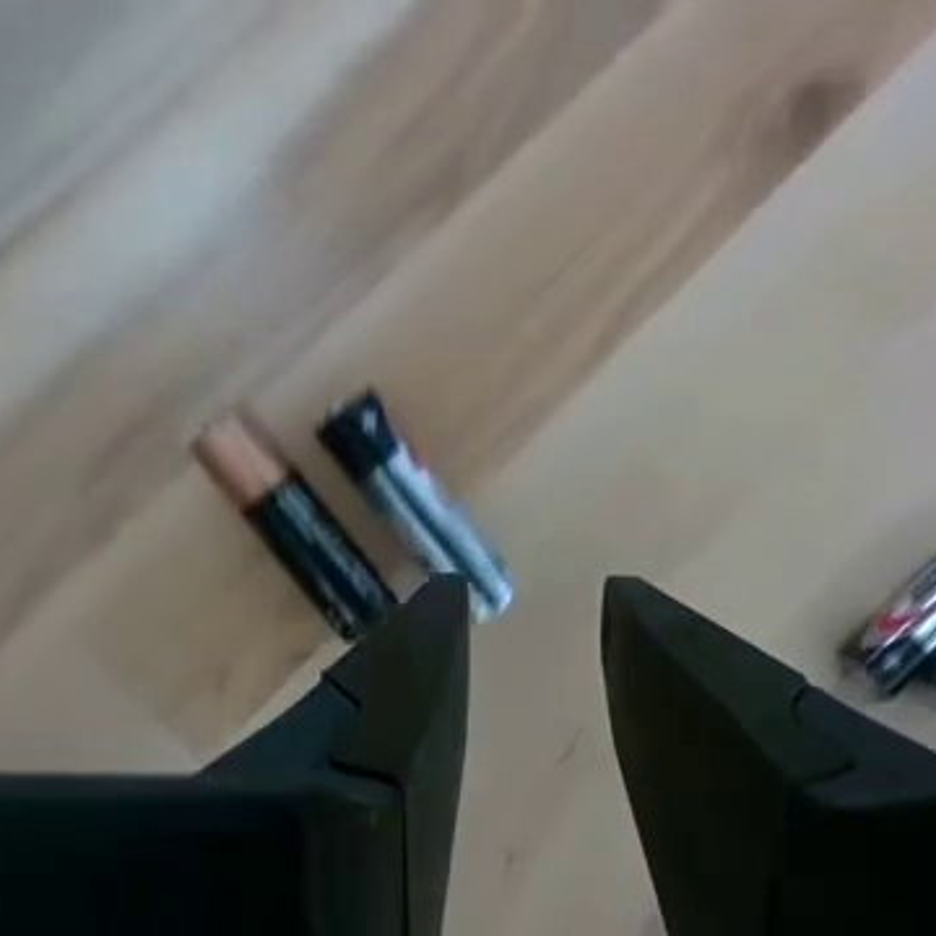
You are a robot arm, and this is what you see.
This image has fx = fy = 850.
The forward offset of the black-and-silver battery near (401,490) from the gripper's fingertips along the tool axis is 5.6 cm.
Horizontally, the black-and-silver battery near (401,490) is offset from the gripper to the left.
